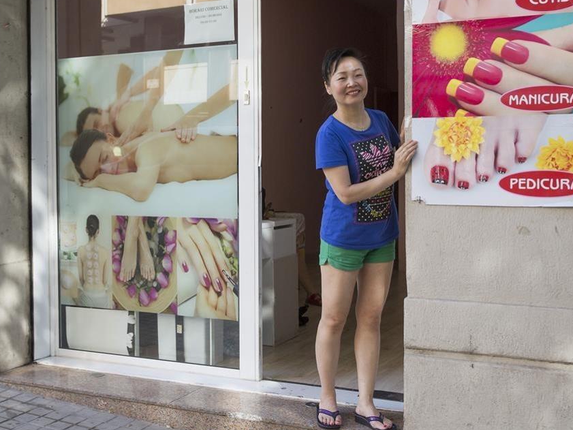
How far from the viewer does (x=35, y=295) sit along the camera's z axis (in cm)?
521

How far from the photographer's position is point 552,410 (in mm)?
3389

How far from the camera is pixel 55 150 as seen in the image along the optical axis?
17.0ft

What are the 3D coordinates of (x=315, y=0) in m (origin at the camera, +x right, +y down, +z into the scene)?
(0.44, -3.21, 11.92)

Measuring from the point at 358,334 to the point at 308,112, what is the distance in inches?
327

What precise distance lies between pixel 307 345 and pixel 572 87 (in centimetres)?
299

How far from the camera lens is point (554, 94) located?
3.35 metres

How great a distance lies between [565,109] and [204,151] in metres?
2.11

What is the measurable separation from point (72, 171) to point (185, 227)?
936mm

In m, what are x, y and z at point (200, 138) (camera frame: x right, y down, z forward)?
(-0.51, -0.45, 4.68)

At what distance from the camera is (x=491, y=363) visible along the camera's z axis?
3.51 metres

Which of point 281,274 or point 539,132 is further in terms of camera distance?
point 281,274

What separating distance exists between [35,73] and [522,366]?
3.52m

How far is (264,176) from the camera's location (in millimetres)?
10306

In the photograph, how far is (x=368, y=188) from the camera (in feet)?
11.6

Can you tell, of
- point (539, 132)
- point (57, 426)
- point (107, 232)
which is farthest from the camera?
point (107, 232)

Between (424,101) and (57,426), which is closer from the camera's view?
(424,101)

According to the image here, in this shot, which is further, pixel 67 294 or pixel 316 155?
pixel 67 294

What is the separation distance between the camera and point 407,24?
11.9 ft

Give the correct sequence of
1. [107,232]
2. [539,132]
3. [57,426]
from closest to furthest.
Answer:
[539,132] < [57,426] < [107,232]

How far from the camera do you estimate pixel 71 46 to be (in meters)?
5.11

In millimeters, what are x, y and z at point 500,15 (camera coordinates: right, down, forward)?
(914, -854, 3440)

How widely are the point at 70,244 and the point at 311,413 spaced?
2073mm
